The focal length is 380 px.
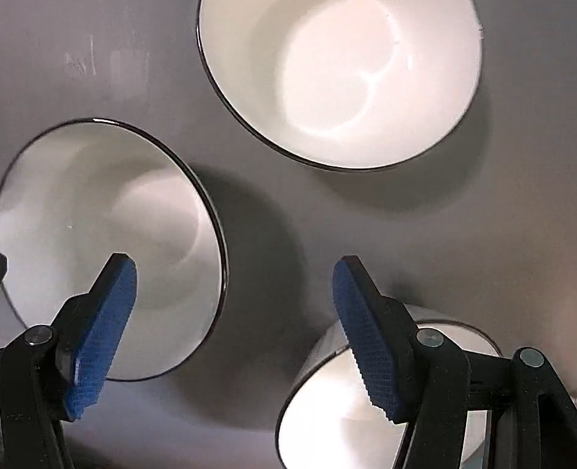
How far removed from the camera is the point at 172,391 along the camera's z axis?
0.206 metres

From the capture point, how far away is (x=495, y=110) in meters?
0.176

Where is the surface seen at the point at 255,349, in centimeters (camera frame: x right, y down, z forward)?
(-1.6, 6.4, 20.1)

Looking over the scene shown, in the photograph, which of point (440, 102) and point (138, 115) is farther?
point (138, 115)

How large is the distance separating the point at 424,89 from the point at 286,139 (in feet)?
0.221

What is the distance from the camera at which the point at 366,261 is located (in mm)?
192

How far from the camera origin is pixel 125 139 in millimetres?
141

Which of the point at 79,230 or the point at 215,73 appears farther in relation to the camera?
the point at 79,230

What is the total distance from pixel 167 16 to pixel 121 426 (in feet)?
0.840

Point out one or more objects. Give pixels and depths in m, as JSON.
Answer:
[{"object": "near-edge bowl", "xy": [371, 427], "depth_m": 0.199}]

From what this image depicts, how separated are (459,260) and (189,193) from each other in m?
0.147

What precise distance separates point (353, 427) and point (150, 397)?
12.2cm

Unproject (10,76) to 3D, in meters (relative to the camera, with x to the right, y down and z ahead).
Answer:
(-0.169, -0.092, 0.169)

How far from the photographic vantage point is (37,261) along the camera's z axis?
0.502 feet

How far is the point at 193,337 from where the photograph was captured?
148 millimetres

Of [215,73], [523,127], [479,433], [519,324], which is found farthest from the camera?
[519,324]

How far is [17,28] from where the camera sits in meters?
0.162

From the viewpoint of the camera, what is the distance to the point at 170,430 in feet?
0.697
